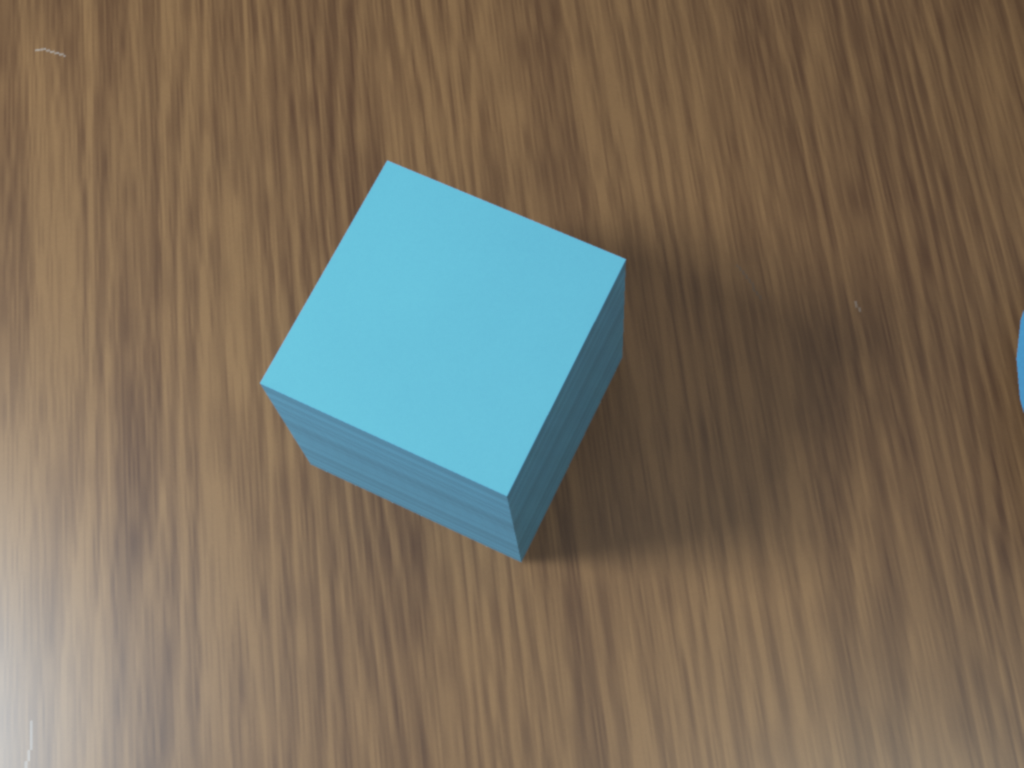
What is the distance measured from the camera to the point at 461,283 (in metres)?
0.27

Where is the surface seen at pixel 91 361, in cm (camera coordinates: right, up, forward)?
(-9.3, 0.5, 32.6)

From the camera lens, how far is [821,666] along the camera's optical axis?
0.966ft

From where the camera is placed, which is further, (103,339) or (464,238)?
(103,339)

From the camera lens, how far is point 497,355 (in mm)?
268

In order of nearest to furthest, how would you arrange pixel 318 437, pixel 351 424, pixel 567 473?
pixel 351 424, pixel 318 437, pixel 567 473

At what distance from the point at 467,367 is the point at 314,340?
29 millimetres

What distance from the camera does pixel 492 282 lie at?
27.3 cm

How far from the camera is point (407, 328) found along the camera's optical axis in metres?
0.27

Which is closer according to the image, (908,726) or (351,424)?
(351,424)

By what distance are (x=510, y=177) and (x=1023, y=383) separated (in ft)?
0.40

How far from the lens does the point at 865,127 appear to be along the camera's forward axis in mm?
335

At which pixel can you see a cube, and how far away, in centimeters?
[452,358], 26.8 centimeters

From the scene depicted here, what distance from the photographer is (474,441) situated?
0.26 m

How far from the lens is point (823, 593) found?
0.30 meters

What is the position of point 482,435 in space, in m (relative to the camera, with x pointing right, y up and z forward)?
(-0.005, -0.009, 0.262)

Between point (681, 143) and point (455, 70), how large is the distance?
5.6 centimetres

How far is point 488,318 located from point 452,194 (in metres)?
0.03
